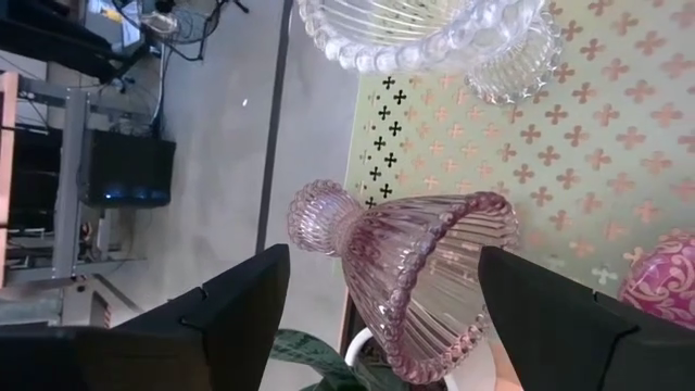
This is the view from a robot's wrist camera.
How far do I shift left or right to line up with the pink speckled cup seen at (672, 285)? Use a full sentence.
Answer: Laterally, the pink speckled cup seen at (672, 285) lies away from the gripper tips by 7.1 cm right.
